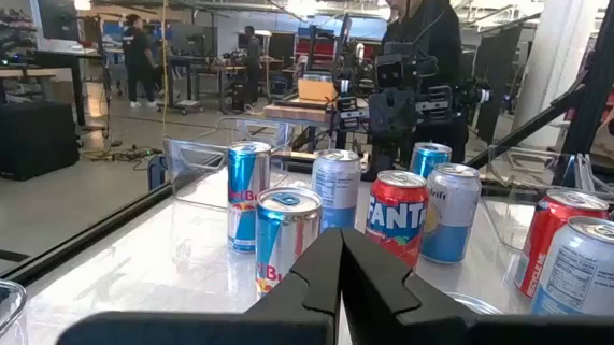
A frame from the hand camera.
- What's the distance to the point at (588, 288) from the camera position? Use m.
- 0.274 m
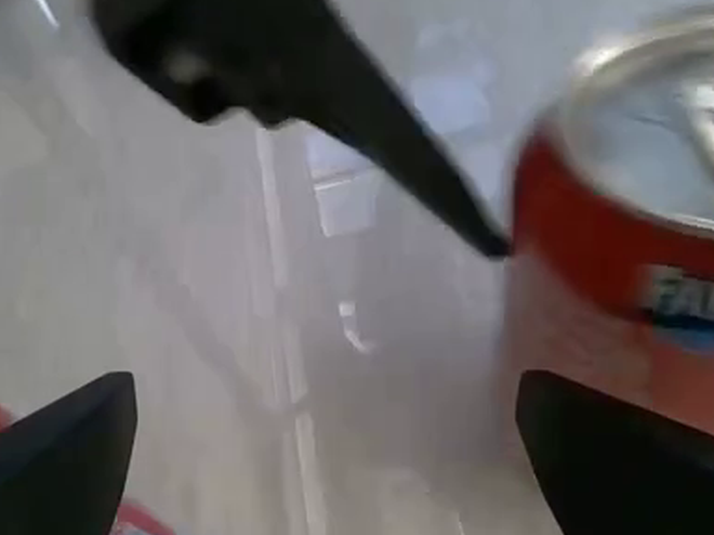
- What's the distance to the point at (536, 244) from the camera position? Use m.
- 0.124 m
